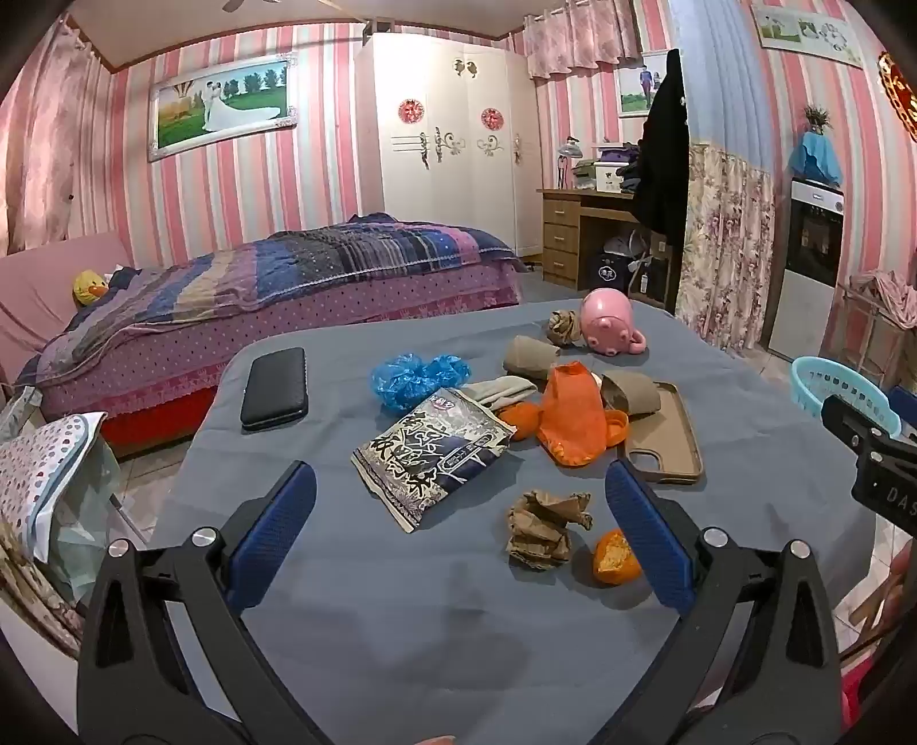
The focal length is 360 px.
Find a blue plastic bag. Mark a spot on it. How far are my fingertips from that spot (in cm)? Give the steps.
Where the fingertips would meet: pixel (457, 457), depth ≈ 13.1 cm
Blue plastic bag: pixel (415, 375), depth ≈ 34.7 cm
Forward = object depth - fingertip depth = 34.7 - 13.1 = 21.6 cm
Right of the fingertips ≈ -4.2 cm
Down from the fingertips ≈ -2.5 cm
Total distance = √(forward² + right² + down²) = √(21.6² + (-4.2)² + (-2.5)²) = 22.1 cm
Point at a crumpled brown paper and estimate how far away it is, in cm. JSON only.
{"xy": [544, 526], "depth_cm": 20.3}
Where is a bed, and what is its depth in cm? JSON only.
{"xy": [258, 298], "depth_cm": 99.7}
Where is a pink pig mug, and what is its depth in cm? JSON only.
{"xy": [607, 327], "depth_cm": 41.5}
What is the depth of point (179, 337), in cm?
87.9
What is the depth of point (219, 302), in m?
0.94
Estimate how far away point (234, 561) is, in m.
0.06
